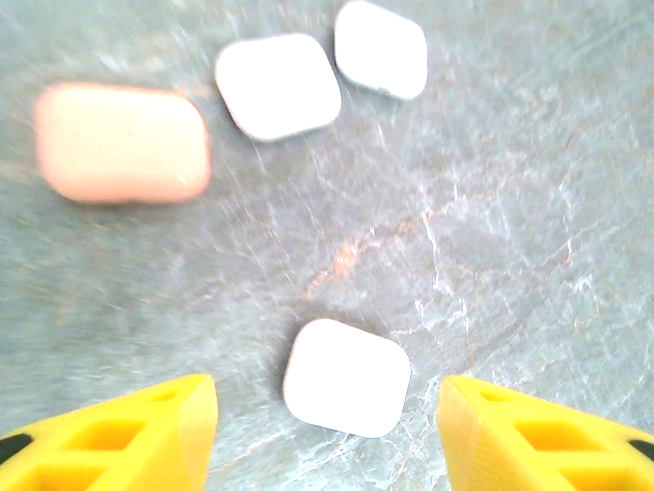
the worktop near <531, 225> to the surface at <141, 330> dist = 10.2 in
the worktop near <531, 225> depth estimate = 11.2 in
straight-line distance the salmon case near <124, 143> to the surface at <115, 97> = 0.8 in
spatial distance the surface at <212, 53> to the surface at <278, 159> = 2.4 in
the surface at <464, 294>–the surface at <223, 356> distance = 5.8 in
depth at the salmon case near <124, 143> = 5.9 in
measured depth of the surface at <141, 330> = 6.3 in
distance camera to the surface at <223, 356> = 6.7 in
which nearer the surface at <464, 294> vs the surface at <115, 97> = the surface at <115, 97>
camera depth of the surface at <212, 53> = 7.7 in
